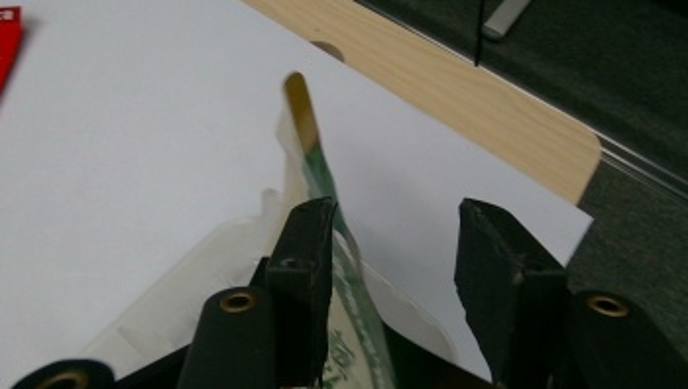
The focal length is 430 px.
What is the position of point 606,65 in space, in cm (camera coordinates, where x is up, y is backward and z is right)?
(40.1, -131.0, 81.7)

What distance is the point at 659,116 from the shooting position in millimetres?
1230

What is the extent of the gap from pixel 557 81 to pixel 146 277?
1323mm

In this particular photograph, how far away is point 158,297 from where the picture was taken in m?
0.268

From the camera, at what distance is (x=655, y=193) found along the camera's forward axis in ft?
3.663

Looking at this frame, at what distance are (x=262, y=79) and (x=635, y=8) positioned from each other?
1.597 metres

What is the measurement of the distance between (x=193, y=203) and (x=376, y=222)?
12.9cm

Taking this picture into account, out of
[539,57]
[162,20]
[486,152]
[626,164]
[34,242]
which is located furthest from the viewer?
[539,57]

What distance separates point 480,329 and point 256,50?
0.336 meters

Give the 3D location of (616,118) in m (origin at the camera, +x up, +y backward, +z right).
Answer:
(0.220, -1.221, 0.792)

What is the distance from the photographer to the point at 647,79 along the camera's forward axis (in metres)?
1.290

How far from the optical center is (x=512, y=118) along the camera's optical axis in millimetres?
374

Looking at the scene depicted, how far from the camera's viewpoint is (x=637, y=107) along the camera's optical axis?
1.242 metres

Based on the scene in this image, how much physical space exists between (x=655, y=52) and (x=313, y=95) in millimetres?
1470

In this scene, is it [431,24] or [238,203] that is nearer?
[238,203]

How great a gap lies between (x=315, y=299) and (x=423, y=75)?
353 mm

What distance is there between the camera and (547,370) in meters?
0.073

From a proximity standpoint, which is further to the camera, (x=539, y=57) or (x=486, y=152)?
(x=539, y=57)

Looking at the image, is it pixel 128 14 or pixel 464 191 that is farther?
pixel 128 14

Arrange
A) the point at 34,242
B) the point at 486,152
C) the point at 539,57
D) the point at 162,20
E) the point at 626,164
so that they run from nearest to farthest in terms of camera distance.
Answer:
the point at 34,242, the point at 486,152, the point at 162,20, the point at 626,164, the point at 539,57

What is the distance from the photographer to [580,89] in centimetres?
126.6

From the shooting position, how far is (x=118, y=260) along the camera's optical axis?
281mm

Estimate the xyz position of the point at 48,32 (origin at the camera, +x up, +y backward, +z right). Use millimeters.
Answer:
(137, -367, -251)
